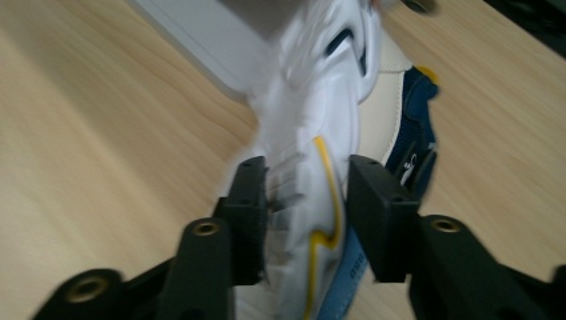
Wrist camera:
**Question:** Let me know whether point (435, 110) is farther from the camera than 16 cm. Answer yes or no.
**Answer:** yes

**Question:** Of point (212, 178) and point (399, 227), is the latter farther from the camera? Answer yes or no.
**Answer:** no

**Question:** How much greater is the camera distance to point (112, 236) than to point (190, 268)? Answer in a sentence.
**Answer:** The offset in depth of point (112, 236) relative to point (190, 268) is 10.9 cm.

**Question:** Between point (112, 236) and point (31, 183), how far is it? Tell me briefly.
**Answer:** Point (31, 183) and point (112, 236) sit about 5.7 cm from each other.

